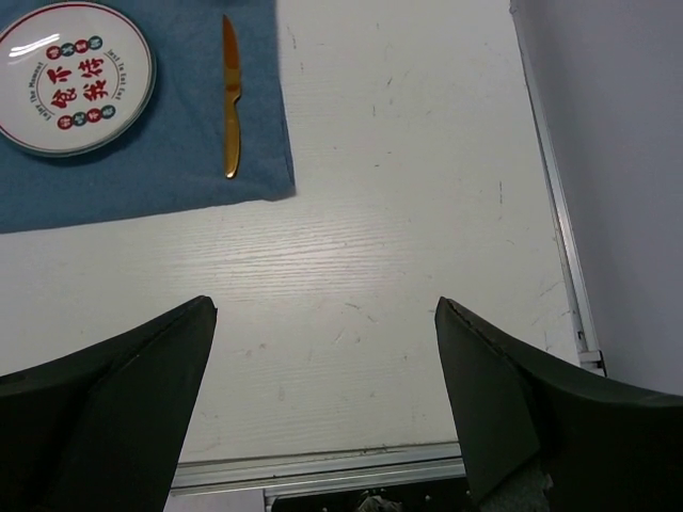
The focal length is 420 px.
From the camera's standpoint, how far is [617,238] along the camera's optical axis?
43.0 centimetres

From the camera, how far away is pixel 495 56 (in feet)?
1.66

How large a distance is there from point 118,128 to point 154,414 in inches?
17.82

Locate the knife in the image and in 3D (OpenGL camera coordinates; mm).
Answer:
(232, 94), at (-129, 197, -487)

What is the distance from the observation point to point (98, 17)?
1.635 ft

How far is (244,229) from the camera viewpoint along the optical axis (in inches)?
18.03

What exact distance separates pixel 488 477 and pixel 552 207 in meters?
0.44

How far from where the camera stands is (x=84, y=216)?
456 mm

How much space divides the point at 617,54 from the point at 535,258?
0.21m

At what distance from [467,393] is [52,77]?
0.59m

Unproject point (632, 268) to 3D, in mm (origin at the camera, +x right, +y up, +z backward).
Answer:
(293, -6, -417)

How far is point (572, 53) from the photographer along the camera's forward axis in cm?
46.7

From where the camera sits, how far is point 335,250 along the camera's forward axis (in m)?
0.45

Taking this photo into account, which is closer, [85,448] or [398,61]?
[85,448]

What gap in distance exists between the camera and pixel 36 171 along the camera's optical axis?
1.528 ft

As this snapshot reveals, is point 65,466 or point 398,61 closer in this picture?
point 65,466

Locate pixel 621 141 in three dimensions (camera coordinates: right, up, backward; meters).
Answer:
(0.279, 0.121, -0.412)

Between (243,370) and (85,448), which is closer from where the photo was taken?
(85,448)
